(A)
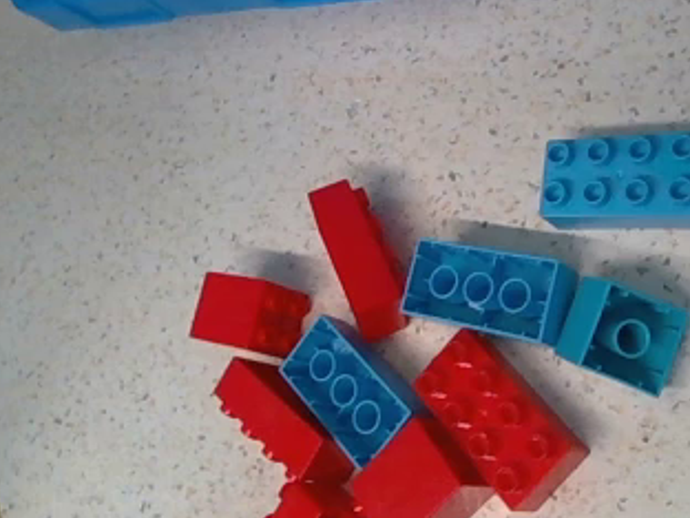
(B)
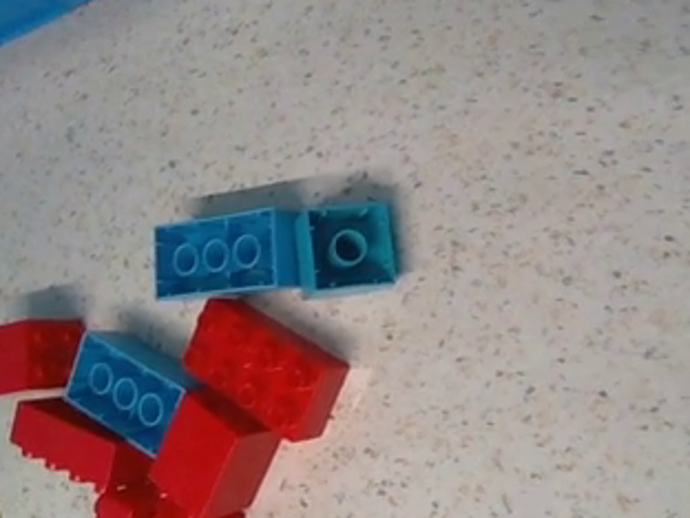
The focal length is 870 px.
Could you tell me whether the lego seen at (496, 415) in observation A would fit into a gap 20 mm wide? No
